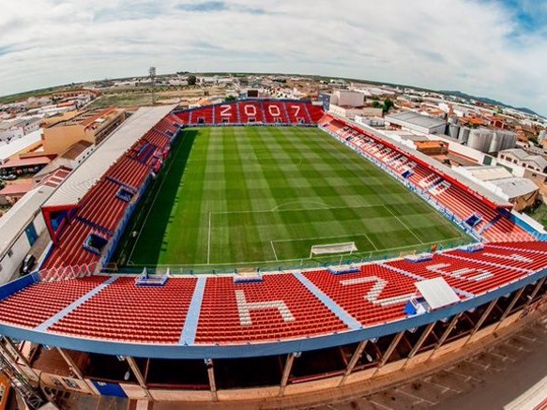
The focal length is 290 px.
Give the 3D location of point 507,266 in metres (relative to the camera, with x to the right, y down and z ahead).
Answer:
(14.29, 3.78, 18.33)

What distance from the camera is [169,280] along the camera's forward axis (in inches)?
735

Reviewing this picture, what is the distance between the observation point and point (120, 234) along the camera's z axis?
79.4ft

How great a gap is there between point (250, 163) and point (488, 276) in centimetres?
3010

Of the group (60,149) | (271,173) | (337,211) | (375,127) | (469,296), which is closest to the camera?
(469,296)

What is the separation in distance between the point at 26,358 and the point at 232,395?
33.0 feet

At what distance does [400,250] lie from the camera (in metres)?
24.5

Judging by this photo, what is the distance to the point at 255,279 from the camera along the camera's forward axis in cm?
1816

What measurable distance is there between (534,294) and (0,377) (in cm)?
2875

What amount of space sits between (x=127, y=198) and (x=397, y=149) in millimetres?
34134

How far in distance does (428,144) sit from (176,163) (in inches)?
1651

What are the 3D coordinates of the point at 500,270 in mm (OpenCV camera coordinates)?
(13529, 3910, 17847)

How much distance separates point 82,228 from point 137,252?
13.7 feet

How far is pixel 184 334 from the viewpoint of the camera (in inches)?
466

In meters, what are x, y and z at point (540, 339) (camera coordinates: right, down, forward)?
(16.11, 8.08, 18.08)

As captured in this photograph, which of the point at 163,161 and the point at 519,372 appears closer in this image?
the point at 519,372

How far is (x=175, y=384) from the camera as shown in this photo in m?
13.0

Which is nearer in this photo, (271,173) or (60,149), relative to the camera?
(271,173)

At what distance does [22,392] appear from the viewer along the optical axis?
12765 mm

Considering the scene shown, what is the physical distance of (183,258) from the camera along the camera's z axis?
21.8 m

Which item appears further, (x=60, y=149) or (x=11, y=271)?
(x=60, y=149)

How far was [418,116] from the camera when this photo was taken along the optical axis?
6906 cm

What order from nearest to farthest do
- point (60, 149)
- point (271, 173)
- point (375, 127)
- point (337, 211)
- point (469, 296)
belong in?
1. point (469, 296)
2. point (337, 211)
3. point (271, 173)
4. point (60, 149)
5. point (375, 127)
